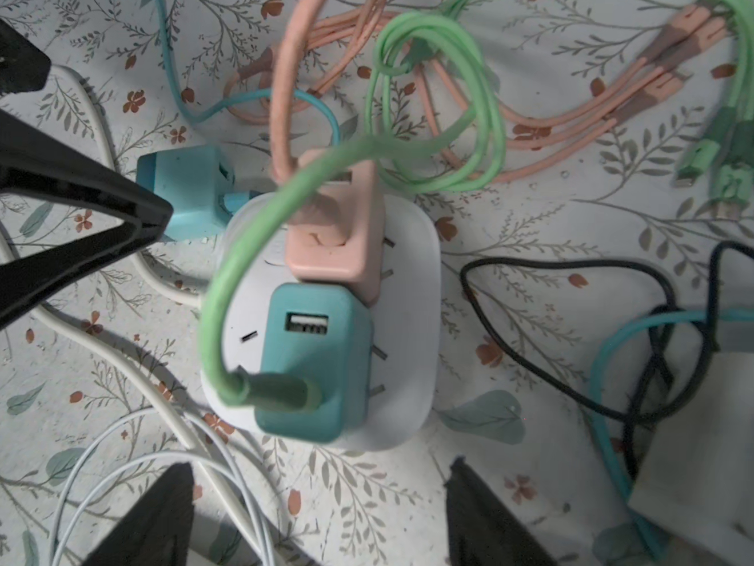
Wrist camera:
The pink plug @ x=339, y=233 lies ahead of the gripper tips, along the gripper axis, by 3.7 centimeters.
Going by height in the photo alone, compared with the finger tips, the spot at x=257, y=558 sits lower.
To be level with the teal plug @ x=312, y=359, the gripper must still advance 2.2 centimeters.
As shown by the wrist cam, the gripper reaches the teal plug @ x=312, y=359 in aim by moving up.
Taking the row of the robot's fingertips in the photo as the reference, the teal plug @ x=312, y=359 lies above it.
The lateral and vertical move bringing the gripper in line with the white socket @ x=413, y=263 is 3.9 centimeters right and 1.9 centimeters up.
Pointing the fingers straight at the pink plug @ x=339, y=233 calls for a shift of 0.7 centimeters right and 4.7 centimeters up.
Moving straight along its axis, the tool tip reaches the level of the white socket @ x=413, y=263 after 7.6 centimeters.
